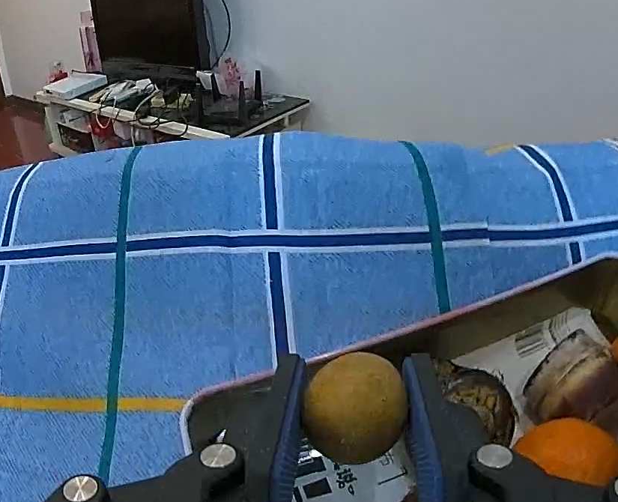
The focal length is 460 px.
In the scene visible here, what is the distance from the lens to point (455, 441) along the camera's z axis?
0.08 m

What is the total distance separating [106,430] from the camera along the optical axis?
172 millimetres

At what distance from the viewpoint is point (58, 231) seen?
0.726 feet

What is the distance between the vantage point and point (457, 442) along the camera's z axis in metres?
0.08

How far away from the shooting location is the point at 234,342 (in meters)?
0.20

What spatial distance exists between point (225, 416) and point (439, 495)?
89mm

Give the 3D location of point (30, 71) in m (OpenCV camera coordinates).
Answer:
(-2.220, -1.387, 2.943)

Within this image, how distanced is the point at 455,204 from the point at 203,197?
0.12 meters

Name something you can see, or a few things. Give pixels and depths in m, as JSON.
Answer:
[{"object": "blue checked cloth", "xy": [46, 303], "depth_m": 0.207}, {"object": "metal tin", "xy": [608, 275], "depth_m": 0.180}, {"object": "round brownish-yellow fruit", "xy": [355, 406], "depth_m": 0.098}]

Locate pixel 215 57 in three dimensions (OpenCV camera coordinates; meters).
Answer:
(-0.359, -0.717, 1.590)

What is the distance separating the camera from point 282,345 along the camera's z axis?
20.3 centimetres

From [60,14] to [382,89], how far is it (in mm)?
2241

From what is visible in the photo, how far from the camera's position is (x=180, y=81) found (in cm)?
153.0

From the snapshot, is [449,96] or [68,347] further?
[449,96]

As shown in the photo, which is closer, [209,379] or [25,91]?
[209,379]

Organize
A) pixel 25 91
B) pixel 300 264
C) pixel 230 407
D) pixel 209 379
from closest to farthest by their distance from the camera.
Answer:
1. pixel 230 407
2. pixel 209 379
3. pixel 300 264
4. pixel 25 91

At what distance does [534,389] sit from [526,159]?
13.5 centimetres

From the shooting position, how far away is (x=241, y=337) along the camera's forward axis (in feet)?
0.67
